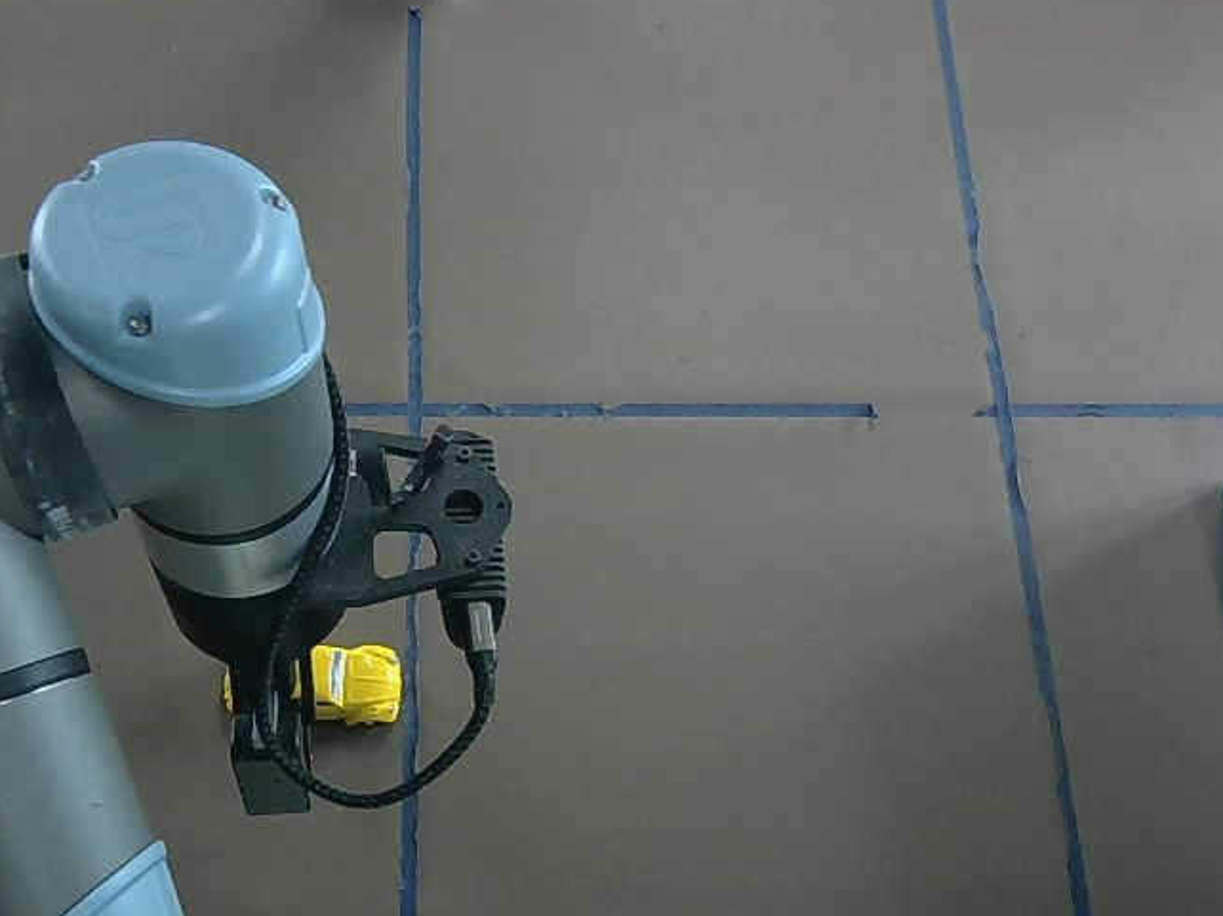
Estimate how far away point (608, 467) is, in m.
0.889
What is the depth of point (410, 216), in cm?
95.1
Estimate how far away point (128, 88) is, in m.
0.986
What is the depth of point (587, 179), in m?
0.971
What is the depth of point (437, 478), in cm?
49.9
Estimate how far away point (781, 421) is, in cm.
89.7
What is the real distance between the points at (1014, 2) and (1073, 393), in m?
0.340
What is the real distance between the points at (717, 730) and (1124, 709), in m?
0.255
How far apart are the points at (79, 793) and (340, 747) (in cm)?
44.9
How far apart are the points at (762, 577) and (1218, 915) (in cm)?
32.9
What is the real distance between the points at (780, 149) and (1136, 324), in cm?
27.7
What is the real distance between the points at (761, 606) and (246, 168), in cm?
56.1
